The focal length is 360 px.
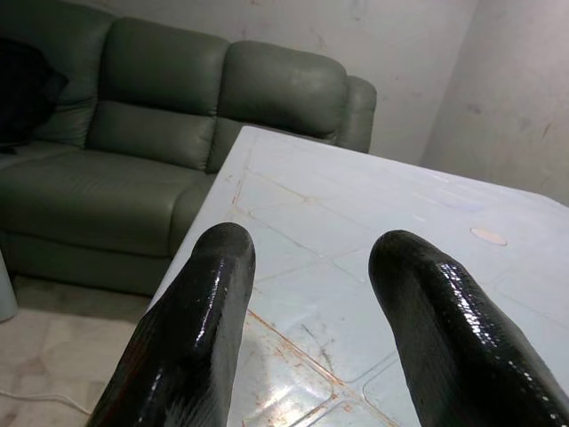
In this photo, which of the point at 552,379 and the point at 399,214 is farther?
the point at 399,214

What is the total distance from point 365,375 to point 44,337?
1040 millimetres

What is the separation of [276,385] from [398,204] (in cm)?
41.4

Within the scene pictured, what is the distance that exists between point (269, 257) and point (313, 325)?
8.9cm

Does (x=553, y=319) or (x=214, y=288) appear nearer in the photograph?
(x=214, y=288)

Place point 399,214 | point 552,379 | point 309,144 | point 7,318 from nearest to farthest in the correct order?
point 552,379 → point 399,214 → point 309,144 → point 7,318

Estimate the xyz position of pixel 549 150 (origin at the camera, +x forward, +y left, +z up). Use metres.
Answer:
(1.016, -0.754, 0.180)

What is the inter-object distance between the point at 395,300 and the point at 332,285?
221mm

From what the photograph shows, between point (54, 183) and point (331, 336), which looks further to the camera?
point (54, 183)

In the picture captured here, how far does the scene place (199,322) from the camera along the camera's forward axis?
0.200 ft

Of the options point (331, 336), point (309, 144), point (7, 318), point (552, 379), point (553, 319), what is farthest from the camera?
point (7, 318)

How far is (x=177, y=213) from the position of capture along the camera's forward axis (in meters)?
0.982

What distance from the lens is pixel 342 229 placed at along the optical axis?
41.8 cm

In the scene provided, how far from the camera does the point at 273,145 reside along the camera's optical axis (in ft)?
2.351

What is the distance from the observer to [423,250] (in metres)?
0.085

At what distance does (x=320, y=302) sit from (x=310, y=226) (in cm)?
13.9

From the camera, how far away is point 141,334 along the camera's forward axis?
63 millimetres

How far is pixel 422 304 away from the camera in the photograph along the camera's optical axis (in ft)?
0.242

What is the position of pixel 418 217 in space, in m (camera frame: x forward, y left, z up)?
(0.518, -0.190, -0.006)

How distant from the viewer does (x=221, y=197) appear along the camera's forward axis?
429 millimetres

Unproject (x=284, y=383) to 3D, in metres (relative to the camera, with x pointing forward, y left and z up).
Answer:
(0.205, 0.002, -0.099)

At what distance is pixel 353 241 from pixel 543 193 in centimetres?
90.6

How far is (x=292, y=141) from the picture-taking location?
30.42 inches
